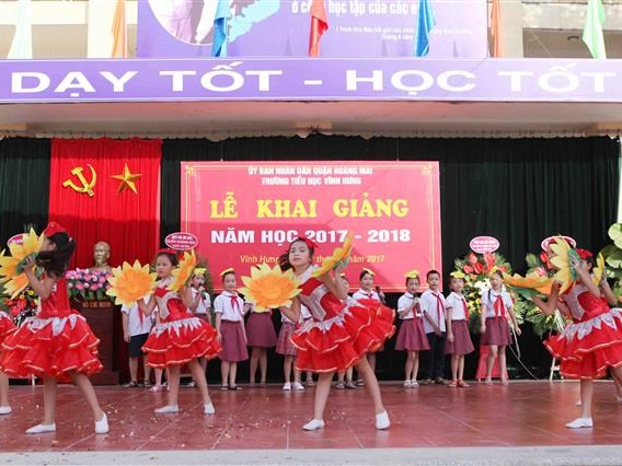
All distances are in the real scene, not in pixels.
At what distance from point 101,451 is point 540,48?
608 inches

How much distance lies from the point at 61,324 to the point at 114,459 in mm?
1601

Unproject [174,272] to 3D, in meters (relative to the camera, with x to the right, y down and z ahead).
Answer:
(-1.23, 0.36, 6.65)

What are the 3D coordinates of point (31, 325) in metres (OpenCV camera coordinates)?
(-2.21, 0.73, 5.81)

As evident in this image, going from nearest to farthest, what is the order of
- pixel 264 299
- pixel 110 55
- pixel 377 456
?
pixel 377 456 < pixel 264 299 < pixel 110 55

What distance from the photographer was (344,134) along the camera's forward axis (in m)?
11.7

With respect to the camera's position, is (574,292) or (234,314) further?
(234,314)

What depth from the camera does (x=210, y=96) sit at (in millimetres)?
9820

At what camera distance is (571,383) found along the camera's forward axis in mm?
10555

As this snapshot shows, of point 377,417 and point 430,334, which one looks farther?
point 430,334

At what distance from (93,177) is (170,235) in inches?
64.6

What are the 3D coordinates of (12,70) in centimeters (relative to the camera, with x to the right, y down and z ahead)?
(-401, -219, 988)

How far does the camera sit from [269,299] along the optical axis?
222 inches

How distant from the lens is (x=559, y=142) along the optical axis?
1165cm

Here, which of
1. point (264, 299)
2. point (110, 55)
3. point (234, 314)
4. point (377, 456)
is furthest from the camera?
point (110, 55)

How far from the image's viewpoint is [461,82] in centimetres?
1003

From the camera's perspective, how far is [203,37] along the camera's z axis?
1232 centimetres

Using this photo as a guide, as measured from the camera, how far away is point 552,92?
10.0 metres

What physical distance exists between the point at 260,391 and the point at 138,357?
201cm

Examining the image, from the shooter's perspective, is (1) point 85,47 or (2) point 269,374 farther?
(1) point 85,47

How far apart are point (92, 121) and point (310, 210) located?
3615 mm

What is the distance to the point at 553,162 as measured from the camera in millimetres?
11580

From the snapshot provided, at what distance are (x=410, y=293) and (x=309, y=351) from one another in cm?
473
